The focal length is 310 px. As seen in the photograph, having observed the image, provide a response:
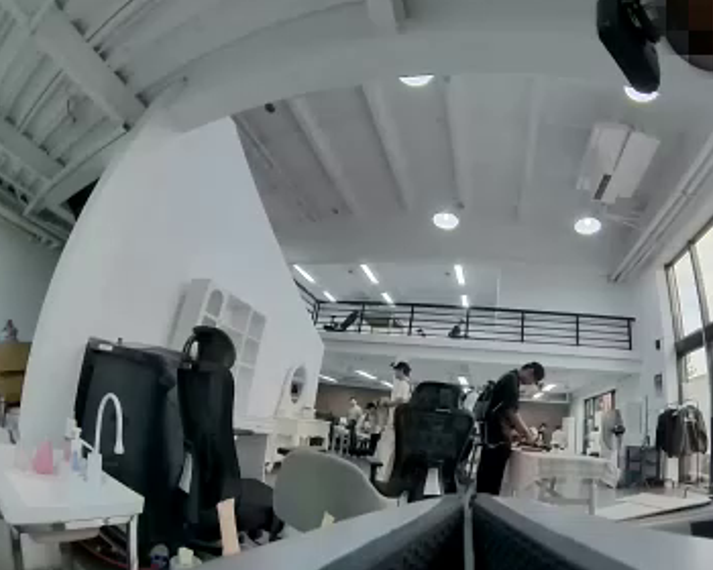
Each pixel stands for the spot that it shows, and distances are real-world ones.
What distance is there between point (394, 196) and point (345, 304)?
2.648m

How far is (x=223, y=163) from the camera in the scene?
3.238m

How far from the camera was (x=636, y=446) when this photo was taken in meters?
3.122

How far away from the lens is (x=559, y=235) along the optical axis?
5.452m

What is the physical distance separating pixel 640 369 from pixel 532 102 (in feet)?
16.709

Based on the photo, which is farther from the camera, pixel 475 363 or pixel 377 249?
pixel 377 249

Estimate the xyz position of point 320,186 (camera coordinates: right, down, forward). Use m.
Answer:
(-0.808, -2.126, 6.956)

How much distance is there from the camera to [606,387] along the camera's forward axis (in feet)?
15.112

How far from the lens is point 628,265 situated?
4.421 metres

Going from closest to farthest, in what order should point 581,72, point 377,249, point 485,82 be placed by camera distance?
point 581,72 < point 485,82 < point 377,249

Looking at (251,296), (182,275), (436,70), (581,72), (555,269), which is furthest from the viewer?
(555,269)

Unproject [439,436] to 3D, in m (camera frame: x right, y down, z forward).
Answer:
(0.429, 0.849, 1.547)

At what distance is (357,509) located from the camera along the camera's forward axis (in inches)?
30.52

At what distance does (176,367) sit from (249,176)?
8.964ft

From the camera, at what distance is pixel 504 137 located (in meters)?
4.772

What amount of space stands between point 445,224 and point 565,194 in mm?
2389

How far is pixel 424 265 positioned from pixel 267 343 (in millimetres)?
3784

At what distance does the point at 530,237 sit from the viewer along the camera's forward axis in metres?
5.668

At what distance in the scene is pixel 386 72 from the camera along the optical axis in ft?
4.303

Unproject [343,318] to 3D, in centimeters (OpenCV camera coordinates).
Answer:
(-31.4, 75.8, 722.8)

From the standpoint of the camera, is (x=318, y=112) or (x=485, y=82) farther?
(x=318, y=112)

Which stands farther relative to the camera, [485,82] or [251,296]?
[485,82]

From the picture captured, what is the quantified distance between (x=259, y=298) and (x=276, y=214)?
14.449 ft
